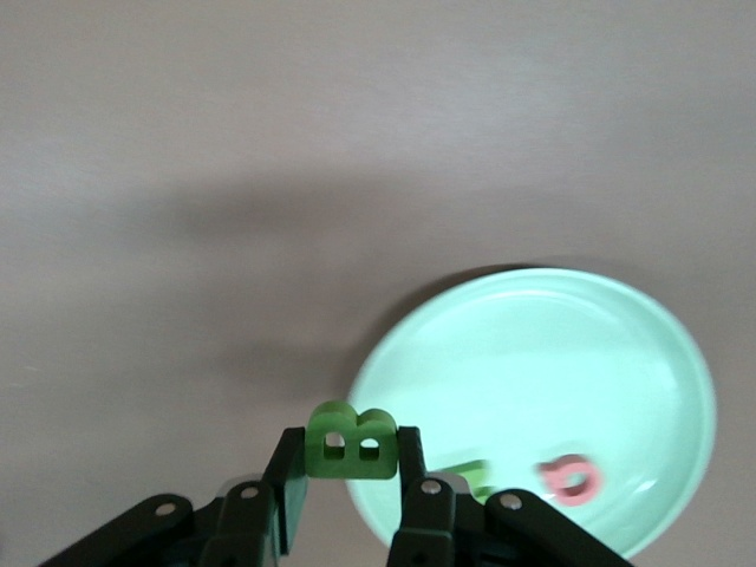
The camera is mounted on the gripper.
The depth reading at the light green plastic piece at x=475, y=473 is 10.7 inches.
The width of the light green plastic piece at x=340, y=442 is 1.2 inches.
